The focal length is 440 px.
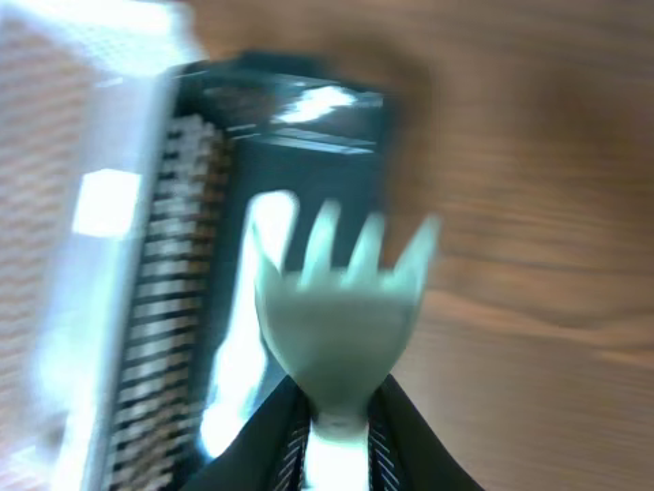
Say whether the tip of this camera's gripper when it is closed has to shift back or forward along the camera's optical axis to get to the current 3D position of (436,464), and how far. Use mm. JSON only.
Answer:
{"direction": "back", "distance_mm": 38}

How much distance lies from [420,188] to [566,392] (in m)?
0.165

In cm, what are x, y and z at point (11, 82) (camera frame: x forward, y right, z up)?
(27.2, -19.3, 10.0)

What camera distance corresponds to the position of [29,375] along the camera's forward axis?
339 mm

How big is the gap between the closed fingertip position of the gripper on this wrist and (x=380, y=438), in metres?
0.019

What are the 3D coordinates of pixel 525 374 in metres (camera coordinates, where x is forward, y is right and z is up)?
(0.290, 0.132, -0.086)

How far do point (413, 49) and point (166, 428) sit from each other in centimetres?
31.5

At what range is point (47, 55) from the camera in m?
0.287

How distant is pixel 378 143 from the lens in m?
0.310

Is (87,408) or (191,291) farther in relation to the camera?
(87,408)

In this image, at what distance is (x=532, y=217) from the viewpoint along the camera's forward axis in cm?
29.4

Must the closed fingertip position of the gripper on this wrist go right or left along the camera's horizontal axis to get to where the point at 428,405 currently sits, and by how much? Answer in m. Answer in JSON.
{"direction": "right", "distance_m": 0.067}

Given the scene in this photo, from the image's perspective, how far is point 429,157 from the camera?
30.5 cm

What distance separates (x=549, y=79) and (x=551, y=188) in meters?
0.075

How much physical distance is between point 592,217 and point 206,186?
26.0 centimetres

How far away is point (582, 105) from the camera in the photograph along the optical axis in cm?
29.1

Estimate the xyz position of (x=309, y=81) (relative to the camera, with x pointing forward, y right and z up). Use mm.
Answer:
(244, -9, 91)

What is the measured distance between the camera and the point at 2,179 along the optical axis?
28.5 cm

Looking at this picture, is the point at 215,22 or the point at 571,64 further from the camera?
the point at 215,22

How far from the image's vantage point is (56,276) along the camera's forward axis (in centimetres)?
34.1

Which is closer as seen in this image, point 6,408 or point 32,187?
point 32,187

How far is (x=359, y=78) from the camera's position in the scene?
31.4 cm

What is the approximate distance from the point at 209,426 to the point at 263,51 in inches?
10.84

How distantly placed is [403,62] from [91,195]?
253mm

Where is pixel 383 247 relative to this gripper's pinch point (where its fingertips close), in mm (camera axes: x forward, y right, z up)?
(212, 38, 33)
